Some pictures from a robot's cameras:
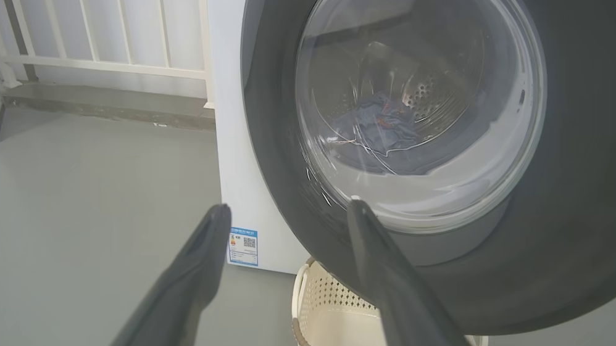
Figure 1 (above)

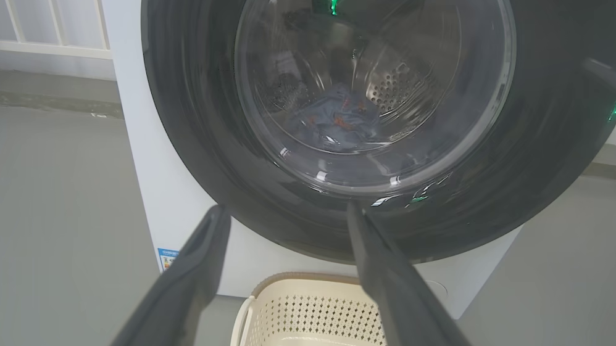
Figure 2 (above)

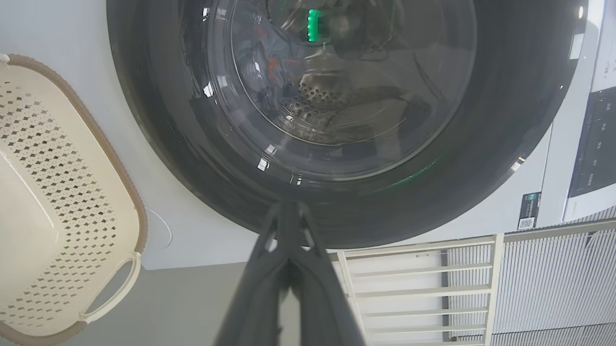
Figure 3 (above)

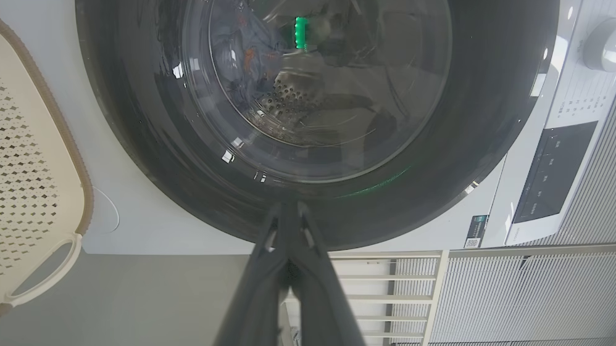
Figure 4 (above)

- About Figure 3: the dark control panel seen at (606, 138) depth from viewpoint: 396 mm
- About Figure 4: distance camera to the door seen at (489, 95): 319 mm
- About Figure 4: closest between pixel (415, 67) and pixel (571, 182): Pixel (415, 67)
